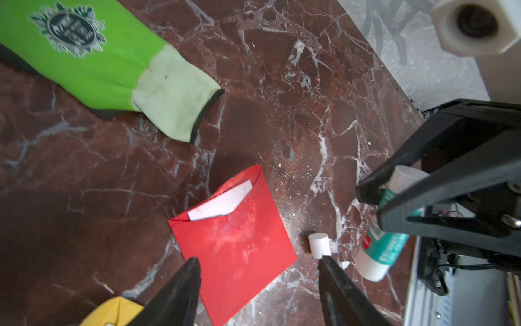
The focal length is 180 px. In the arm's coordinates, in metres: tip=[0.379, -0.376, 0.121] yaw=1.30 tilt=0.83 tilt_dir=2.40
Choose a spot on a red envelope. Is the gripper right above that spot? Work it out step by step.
Red envelope: at (239, 243)
Where the gripper would land: (213, 240)
Gap right in the picture ≈ 0.029 m
Gap up in the picture ≈ -0.006 m
Picture right, in the arm's axes = (cos(yaw), sin(yaw)) = (cos(1.30), sin(1.30)) = (0.267, 0.964)
Picture up, in the arm's axes = (-sin(yaw), cos(yaw)) = (-0.964, 0.267)
Move = gap right × picture right + gap up × picture up = 0.029 × (0.267, 0.964) + (-0.006) × (-0.964, 0.267) = (0.014, 0.026) m
Goal = tip + move = (0.379, -0.376) + (0.014, 0.026) = (0.393, -0.350) m
Length of the move = √(0.014² + 0.026²) = 0.030 m
Lined up (within 0.02 m)? 0.030 ≥ 0.02, so no
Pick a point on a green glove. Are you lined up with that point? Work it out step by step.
Green glove: at (89, 46)
Where the gripper would land: (213, 240)
Gap right in the picture ≈ -0.119 m
Gap up in the picture ≈ 0.154 m
Picture right, in the arm's axes = (cos(yaw), sin(yaw)) = (cos(1.30), sin(1.30)) = (0.267, 0.964)
Picture up, in the arm's axes = (-sin(yaw), cos(yaw)) = (-0.964, 0.267)
Move = gap right × picture right + gap up × picture up = -0.119 × (0.267, 0.964) + 0.154 × (-0.964, 0.267) = (-0.180, -0.074) m
Goal = tip + move = (0.379, -0.376) + (-0.180, -0.074) = (0.199, -0.450) m
Length of the move = √((-0.180)² + (-0.074)²) = 0.195 m
Lined up (within 0.02 m)? 0.195 ≥ 0.02, so no
